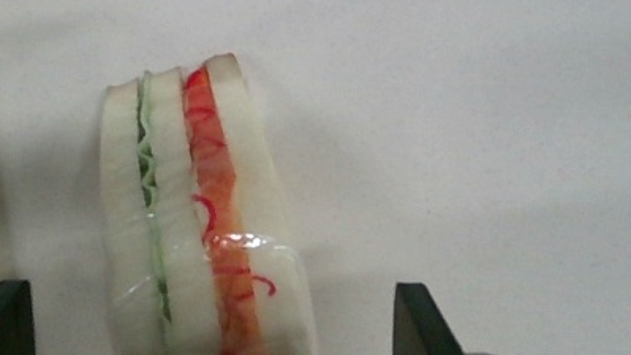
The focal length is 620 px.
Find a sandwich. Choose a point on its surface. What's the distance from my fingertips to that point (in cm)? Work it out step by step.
Where the fingertips would meet: pixel (218, 290), depth ~ 16.3 cm
Sandwich: pixel (204, 260), depth ~ 16.3 cm
Ahead = object depth - fingertip depth = 16.3 - 16.3 = 0.0 cm
Right of the fingertips ~ -0.3 cm
Down from the fingertips ~ -0.8 cm
Distance = sqrt(ahead**2 + right**2 + down**2) = sqrt(0.0**2 + (-0.3)**2 + (-0.8)**2) = 0.9 cm
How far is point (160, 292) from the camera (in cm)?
15.8
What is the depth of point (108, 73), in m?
0.216
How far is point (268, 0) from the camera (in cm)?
22.0
